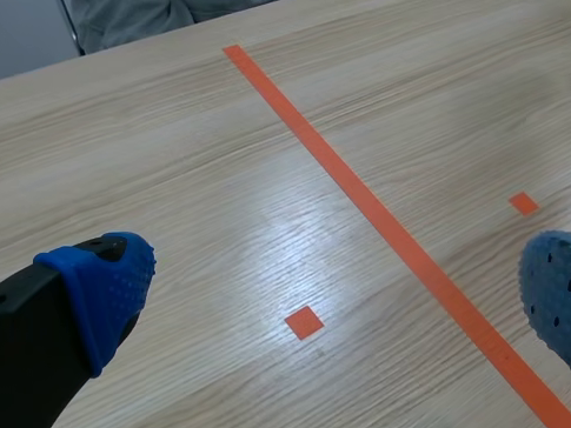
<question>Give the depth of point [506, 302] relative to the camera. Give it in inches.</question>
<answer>Its depth is about 13.0 in.</answer>
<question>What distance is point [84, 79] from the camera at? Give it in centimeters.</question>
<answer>I'd estimate 49.7 cm.</answer>
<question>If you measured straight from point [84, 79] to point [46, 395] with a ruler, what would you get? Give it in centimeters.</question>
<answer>The distance is about 48.1 cm.</answer>
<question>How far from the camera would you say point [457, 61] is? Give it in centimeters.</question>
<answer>The depth is 51.4 cm.</answer>
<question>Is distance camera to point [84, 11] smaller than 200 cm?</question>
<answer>yes</answer>
